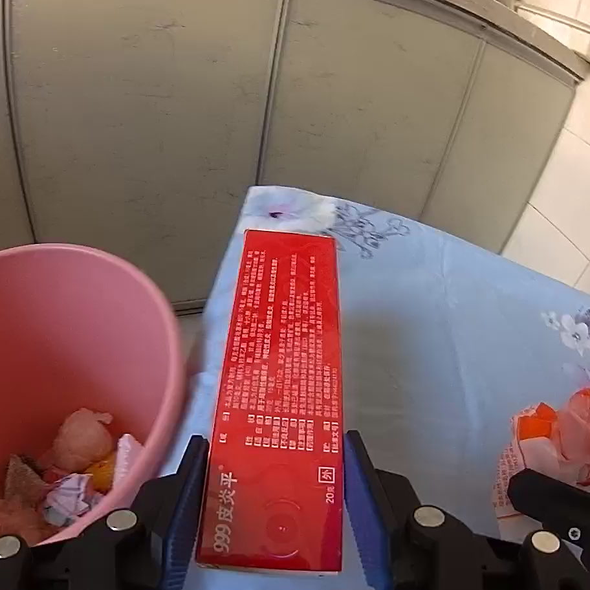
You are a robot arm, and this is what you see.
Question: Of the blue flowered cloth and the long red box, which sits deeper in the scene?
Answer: the blue flowered cloth

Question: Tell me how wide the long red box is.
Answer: 1.5 inches

